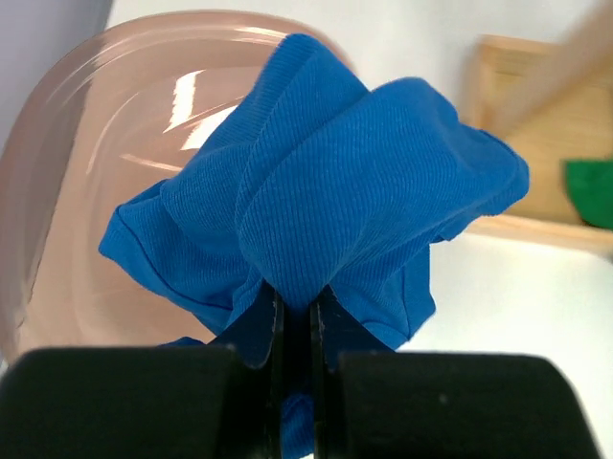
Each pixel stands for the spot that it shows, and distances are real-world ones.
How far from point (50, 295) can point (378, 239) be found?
0.440 m

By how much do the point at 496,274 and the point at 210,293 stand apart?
399 mm

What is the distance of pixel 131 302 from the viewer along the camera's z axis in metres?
0.445

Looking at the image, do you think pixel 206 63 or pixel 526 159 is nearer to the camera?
pixel 206 63

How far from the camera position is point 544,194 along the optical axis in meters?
0.464

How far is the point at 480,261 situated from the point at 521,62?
254 millimetres

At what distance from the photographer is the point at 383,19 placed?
1.689ft

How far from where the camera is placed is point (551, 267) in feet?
1.483

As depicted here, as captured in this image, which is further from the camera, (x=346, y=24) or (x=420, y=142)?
(x=346, y=24)

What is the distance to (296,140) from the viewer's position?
123mm

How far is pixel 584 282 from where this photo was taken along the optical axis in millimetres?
450

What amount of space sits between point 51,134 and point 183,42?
0.559 feet

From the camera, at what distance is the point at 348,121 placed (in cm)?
12.0

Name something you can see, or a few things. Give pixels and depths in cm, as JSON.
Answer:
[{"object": "tub", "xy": [67, 249], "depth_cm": 44.4}, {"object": "blue cloth", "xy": [326, 205], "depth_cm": 11.2}]

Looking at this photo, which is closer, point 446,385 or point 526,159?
point 446,385

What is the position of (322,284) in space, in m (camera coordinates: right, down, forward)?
(0.004, 0.015, 0.111)

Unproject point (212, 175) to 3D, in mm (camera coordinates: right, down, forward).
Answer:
(-37, -22, 143)

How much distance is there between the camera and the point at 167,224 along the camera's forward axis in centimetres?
15.5
